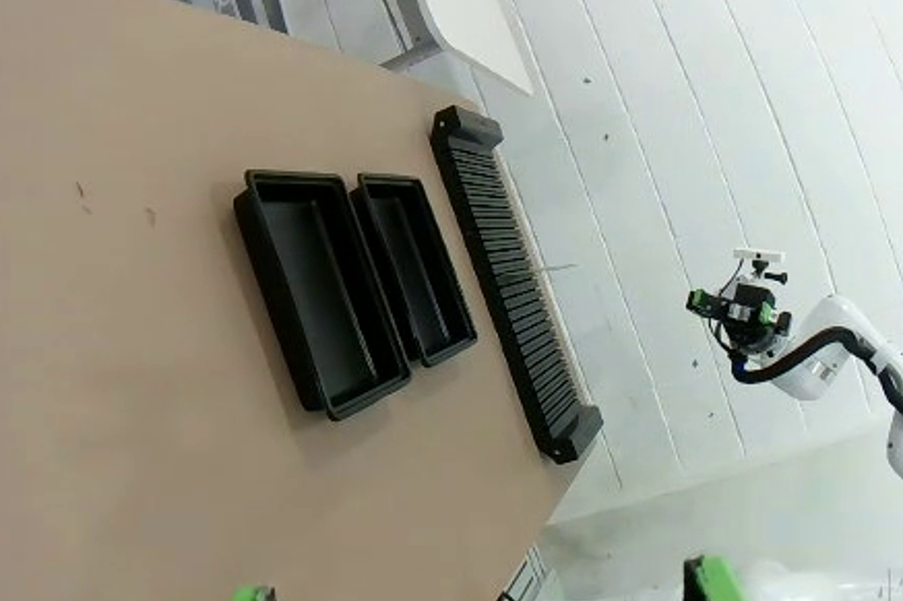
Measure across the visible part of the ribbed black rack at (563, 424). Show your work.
Real size ≈ 47.2 cm
Opposite edges: (455, 107), (577, 456)
Size in the image = √((577 − 455)² + (456 − 107)²) = 370 px
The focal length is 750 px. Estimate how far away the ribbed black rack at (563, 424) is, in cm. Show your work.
Depth = focal length × real size / size in the image = 750 × 47.2 / 370 = 95.7 cm
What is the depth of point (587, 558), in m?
2.24
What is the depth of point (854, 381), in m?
1.93
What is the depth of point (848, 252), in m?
1.87
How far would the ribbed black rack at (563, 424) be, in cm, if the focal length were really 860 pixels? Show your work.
Depth = focal length × real size / size in the image = 860 × 47.2 / 370 = 109.7 cm
